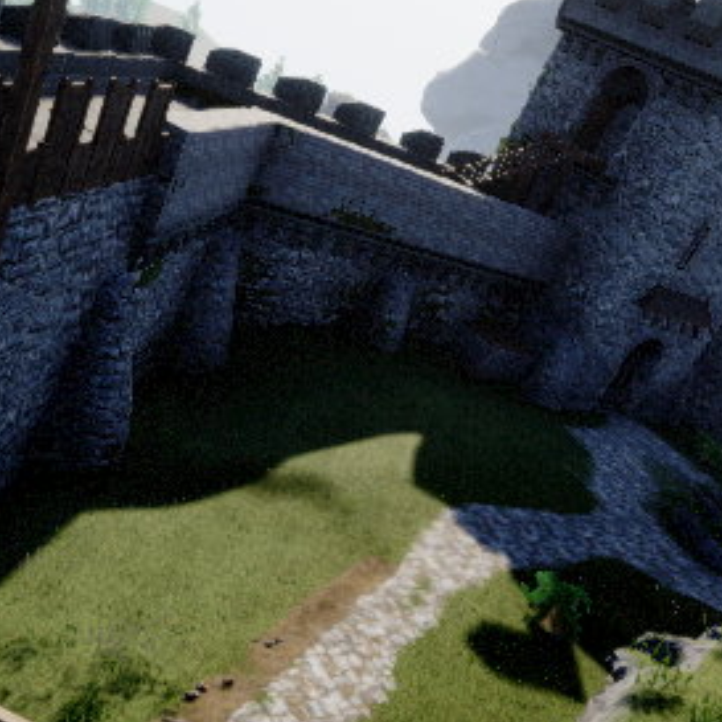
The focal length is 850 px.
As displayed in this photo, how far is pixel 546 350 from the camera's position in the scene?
3834cm

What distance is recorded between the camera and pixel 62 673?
14.1 metres

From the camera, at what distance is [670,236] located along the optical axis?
36.9 metres

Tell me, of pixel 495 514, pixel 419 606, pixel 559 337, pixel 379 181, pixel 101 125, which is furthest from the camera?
pixel 559 337

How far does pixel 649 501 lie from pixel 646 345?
12071 mm

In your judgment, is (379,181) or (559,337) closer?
(379,181)

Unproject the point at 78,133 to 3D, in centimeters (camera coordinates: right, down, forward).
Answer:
(-511, -400, 1552)

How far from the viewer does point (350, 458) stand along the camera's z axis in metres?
25.5

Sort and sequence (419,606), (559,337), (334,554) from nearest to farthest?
1. (419,606)
2. (334,554)
3. (559,337)

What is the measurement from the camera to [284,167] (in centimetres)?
2869

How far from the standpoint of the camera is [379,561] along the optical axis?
816 inches

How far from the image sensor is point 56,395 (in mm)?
20661

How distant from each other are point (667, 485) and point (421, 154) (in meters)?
17.3

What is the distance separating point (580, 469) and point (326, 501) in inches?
491

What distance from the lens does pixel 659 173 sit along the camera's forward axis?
119 feet

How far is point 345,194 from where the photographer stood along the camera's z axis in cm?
3058

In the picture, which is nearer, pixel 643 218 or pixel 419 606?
pixel 419 606

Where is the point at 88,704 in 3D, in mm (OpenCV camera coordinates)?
(-4578, 5786, 13486)

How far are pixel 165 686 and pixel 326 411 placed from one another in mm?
14516

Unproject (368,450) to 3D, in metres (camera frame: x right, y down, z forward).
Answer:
(0.21, 2.91, 26.27)

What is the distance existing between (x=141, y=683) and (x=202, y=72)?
21792 mm

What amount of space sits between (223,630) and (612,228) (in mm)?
27066

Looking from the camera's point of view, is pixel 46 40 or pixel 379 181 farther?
pixel 379 181
